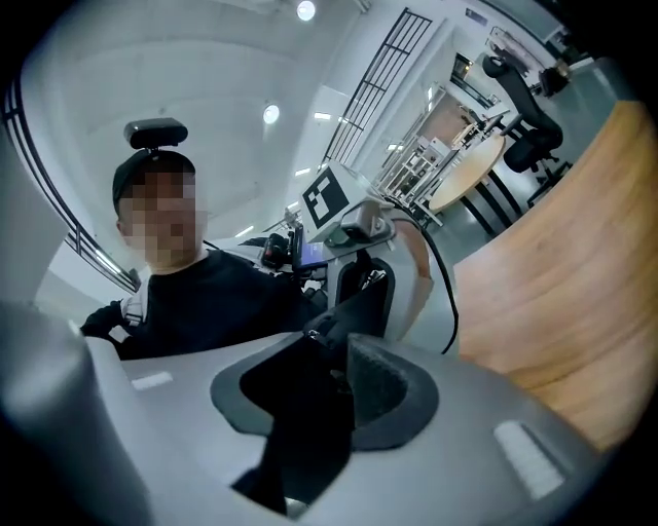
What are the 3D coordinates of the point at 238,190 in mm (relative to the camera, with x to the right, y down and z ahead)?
(-2535, -1974, 4012)

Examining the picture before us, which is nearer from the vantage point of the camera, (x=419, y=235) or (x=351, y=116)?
(x=419, y=235)

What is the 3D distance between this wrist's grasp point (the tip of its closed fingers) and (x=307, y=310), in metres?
0.144

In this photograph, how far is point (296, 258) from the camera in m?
0.306

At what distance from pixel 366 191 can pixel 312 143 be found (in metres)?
5.483

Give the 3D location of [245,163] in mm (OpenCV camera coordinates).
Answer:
(-2132, -2527, 3544)

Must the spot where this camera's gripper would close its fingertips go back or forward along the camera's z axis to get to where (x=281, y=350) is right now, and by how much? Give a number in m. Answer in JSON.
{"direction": "back", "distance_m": 0.033}

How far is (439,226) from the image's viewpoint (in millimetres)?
2384

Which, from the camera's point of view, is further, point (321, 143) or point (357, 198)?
point (321, 143)

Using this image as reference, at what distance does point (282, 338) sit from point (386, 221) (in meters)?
0.126

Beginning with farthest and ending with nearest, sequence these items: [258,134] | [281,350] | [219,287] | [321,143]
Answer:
1. [321,143]
2. [258,134]
3. [219,287]
4. [281,350]

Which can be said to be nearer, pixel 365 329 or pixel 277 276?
pixel 365 329

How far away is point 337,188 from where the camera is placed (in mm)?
145

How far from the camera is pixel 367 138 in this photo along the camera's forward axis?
137.86 inches

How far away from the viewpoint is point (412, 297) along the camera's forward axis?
0.384ft

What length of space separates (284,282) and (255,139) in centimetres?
452.0

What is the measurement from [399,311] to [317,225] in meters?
0.118

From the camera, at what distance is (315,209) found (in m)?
0.168

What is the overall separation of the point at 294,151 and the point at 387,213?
17.431ft

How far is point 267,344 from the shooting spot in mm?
76

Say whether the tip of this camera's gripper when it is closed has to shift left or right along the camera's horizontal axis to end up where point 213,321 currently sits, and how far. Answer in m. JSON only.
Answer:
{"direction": "left", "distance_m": 0.156}

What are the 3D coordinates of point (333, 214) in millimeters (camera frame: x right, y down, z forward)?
(9, -44, 151)

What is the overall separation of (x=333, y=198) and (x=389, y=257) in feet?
0.256

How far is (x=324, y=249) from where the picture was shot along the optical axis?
199 millimetres

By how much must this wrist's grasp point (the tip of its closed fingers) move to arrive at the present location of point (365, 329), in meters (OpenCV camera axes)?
(0.040, 0.005, 0.011)

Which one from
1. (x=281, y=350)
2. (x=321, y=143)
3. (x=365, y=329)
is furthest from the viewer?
(x=321, y=143)

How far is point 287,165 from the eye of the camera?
452.2 centimetres
